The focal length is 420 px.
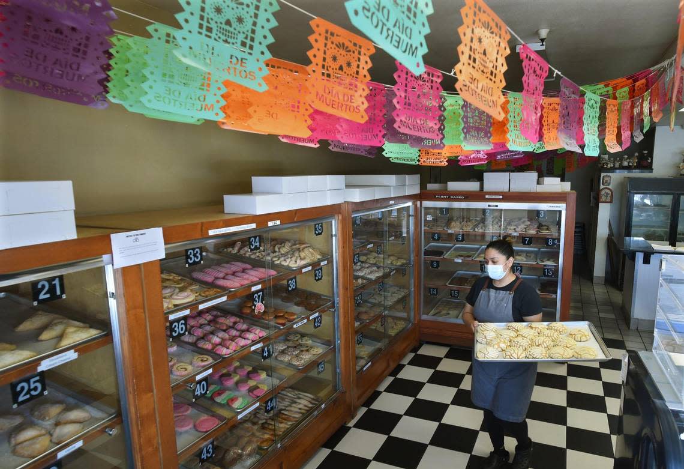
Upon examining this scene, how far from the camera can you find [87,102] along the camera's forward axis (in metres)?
1.56

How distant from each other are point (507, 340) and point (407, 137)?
173 cm

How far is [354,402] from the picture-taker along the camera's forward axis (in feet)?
12.1

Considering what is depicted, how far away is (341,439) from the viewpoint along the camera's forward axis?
3395 millimetres

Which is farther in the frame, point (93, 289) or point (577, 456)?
point (577, 456)

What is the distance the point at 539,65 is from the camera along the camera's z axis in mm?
2582

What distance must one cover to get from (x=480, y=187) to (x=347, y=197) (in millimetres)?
2446

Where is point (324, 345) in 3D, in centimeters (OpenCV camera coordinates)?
(-15, 93, 352)

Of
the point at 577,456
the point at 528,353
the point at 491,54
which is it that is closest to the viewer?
the point at 491,54

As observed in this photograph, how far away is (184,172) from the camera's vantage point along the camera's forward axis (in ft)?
10.2

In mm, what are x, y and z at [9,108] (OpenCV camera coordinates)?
(-1645, -624, 2088)

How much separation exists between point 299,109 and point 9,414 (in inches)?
70.0

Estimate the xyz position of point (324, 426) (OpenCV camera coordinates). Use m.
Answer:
(-0.13, 1.49, 3.27)

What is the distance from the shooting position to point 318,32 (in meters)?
1.50

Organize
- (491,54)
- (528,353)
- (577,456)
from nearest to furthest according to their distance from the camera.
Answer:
1. (491,54)
2. (528,353)
3. (577,456)

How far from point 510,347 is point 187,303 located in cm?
194

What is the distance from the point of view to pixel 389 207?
13.8 ft

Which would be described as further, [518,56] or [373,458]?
[518,56]

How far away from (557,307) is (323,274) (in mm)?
2874

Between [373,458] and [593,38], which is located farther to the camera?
[593,38]

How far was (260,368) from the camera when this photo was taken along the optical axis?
10.1ft

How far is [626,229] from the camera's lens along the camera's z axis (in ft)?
25.2

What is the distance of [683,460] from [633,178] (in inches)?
296
